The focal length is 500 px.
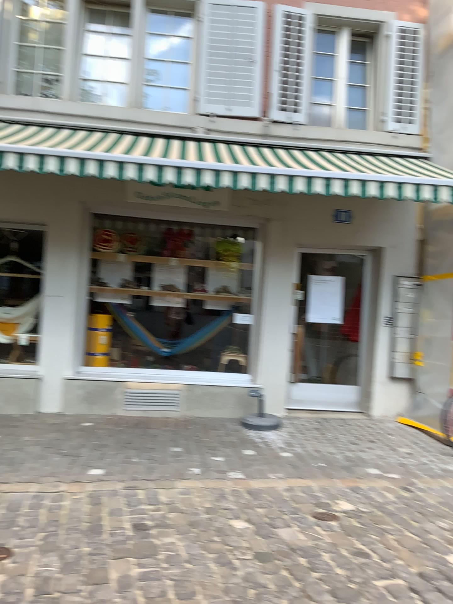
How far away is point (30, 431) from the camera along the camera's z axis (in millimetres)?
4953

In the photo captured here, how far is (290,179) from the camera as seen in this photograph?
460 centimetres

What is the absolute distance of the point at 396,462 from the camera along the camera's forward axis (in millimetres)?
4492

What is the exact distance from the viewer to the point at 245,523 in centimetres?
316

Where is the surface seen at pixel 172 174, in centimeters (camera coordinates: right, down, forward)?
(-48, -109, 455)

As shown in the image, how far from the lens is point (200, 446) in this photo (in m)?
4.81

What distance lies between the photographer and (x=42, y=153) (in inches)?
174

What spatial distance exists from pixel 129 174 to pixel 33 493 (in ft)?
8.82

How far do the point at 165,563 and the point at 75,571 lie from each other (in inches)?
17.9

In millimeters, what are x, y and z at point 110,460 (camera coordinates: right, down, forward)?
(-975, 1400, 4281)

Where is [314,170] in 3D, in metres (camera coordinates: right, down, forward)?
(0.83, -1.19, 4.77)

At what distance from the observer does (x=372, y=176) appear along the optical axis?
4715 mm

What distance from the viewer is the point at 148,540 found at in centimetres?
290

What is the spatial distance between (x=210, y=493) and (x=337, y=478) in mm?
1086

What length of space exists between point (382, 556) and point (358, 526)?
376 mm

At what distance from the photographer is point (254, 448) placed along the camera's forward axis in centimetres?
480

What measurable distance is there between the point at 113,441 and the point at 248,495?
1719 mm
